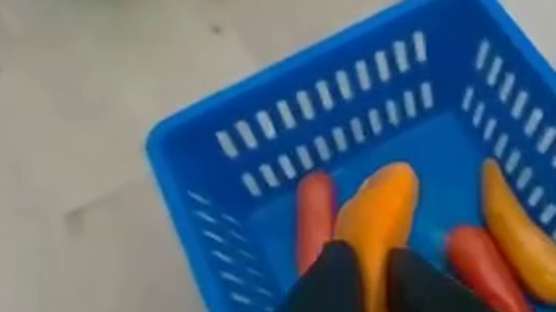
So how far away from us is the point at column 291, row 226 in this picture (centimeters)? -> about 23 centimeters
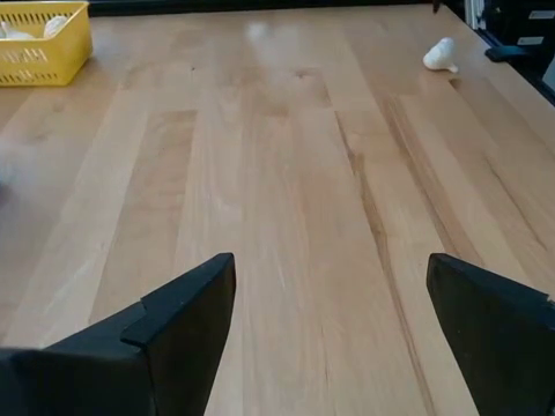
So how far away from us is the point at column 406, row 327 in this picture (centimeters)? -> about 22 centimeters
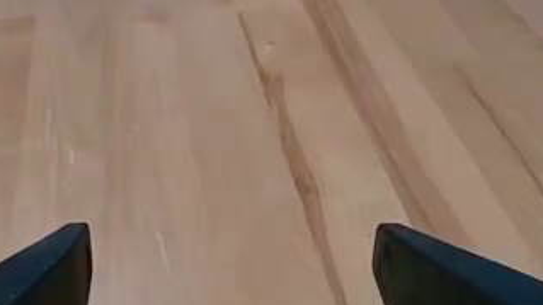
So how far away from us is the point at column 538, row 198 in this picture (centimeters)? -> about 29 centimeters
